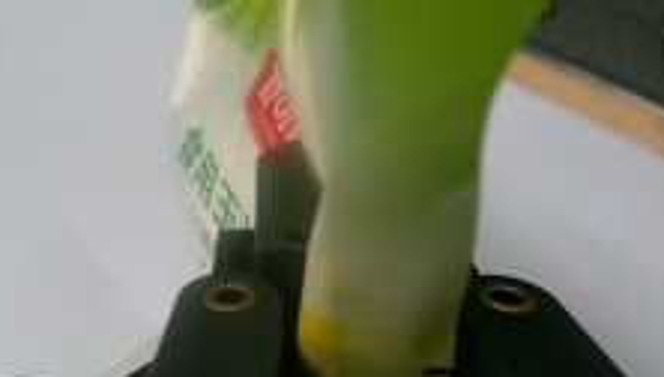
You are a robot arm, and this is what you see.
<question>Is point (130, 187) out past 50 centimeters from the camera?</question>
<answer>no</answer>
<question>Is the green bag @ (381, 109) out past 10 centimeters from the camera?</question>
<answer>no</answer>
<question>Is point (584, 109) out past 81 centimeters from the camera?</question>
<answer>no</answer>
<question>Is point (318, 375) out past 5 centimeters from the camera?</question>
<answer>yes</answer>
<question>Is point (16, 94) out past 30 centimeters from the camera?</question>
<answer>yes</answer>
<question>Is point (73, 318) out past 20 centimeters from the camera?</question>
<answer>yes</answer>
